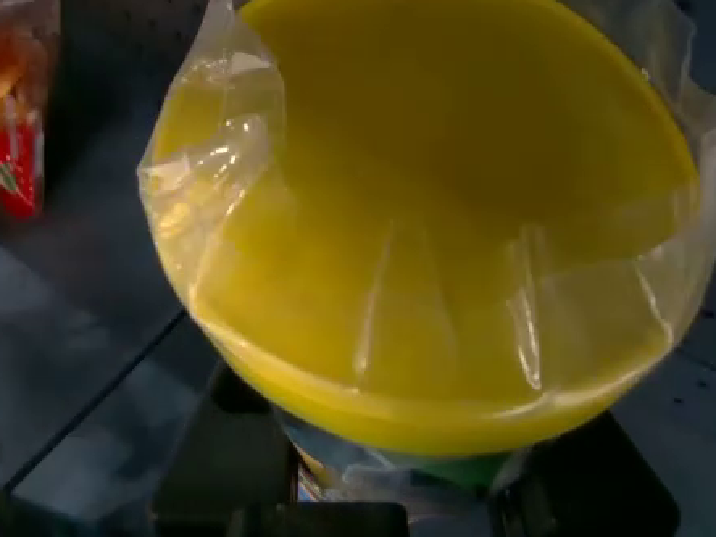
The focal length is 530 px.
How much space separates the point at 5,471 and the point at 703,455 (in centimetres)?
38.3

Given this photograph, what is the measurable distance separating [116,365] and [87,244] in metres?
0.105

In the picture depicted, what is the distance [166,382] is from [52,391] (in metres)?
0.068

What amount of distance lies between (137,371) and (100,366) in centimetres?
2.4

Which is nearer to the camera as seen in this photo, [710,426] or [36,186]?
[710,426]

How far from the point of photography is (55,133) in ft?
1.436

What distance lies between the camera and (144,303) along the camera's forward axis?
1.136ft

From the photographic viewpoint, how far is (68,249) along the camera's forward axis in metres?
0.371

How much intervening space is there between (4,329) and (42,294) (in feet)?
0.104

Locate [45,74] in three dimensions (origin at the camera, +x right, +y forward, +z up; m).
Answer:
(-0.227, 0.377, 0.140)

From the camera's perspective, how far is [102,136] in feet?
1.442

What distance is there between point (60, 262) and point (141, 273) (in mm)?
60

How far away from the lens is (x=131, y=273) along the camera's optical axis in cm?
36.0

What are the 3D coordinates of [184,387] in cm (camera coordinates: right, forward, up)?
(-10.4, 31.1, -7.1)

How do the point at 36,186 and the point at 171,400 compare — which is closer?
the point at 171,400

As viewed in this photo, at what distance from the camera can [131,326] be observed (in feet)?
1.100

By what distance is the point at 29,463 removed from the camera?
0.929 ft

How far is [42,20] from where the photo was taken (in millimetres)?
348

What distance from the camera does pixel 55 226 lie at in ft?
1.256

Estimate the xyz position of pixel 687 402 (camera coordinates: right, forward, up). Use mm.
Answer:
(182, 300, -74)
